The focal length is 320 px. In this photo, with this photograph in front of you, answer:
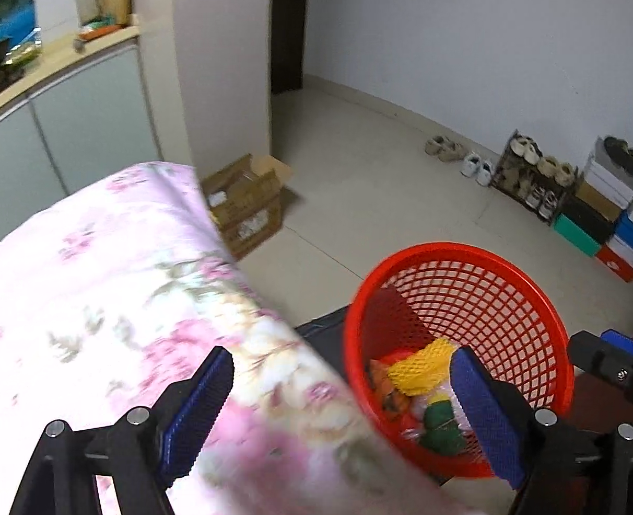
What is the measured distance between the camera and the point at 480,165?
1.486 m

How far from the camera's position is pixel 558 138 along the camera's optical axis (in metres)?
1.244

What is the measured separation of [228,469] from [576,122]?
1.842m

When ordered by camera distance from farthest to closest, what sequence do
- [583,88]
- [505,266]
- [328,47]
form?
[328,47]
[583,88]
[505,266]

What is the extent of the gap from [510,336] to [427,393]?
111 mm

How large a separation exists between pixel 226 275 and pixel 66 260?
0.164 m

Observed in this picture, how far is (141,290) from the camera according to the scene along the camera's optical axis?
0.710 feet

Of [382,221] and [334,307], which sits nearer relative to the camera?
[334,307]

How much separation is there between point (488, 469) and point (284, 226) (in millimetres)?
1128

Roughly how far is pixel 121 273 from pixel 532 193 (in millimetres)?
1685

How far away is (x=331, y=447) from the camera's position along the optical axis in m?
0.155

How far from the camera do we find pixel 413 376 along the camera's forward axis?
29.7cm

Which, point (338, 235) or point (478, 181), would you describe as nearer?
point (338, 235)

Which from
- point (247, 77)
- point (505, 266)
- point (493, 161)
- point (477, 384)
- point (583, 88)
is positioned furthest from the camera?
point (493, 161)

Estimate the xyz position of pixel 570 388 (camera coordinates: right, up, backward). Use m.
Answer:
(0.208, -0.107, -0.188)

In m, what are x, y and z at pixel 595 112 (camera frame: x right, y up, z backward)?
(1.340, 0.737, -1.006)

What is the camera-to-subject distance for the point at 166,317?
0.669ft

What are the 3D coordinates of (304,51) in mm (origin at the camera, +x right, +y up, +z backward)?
(-110, 1502, -2009)

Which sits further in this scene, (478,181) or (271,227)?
(478,181)

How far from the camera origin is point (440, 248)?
0.278m

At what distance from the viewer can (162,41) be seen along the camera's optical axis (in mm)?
648

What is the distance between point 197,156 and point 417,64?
4.619 feet

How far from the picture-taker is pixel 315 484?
5.53 inches
